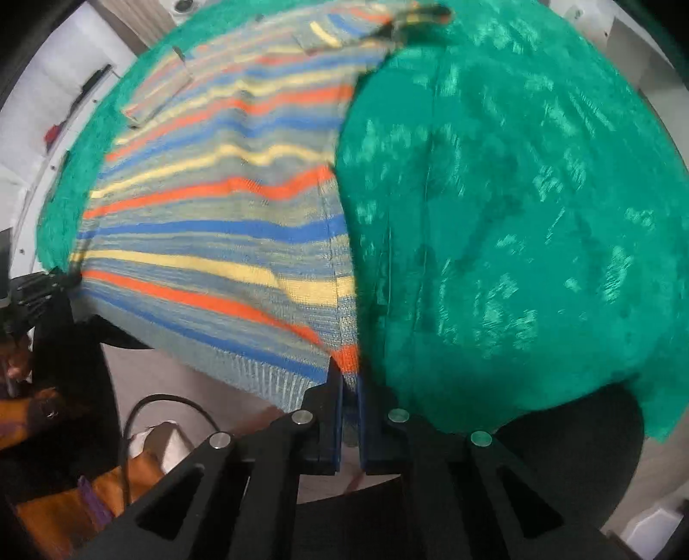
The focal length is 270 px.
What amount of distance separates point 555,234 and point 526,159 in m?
0.053

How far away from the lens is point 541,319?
0.375 ft

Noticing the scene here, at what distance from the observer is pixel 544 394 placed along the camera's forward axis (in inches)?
4.44

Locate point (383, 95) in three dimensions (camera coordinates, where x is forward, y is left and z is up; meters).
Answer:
(0.146, -0.025, 0.140)

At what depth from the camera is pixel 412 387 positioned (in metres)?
0.124

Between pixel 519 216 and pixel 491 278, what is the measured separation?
0.144ft

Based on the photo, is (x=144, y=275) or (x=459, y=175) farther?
(x=144, y=275)

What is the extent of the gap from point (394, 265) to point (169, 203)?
18.4cm

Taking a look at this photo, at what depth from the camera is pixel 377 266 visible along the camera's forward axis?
0.135m

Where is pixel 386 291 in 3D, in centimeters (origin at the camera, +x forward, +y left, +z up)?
(13.2, -1.9, 0.2)

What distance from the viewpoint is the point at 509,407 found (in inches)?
4.64

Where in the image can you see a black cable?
[166,398]

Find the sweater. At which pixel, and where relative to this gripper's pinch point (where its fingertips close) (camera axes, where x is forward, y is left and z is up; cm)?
[215, 207], offset (2.7, 9.1, 9.6)

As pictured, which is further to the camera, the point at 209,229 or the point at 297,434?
the point at 209,229

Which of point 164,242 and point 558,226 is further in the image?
point 164,242

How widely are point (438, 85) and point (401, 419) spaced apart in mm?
204

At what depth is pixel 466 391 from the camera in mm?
121

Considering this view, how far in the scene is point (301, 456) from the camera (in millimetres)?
66

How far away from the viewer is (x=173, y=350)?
16.1cm
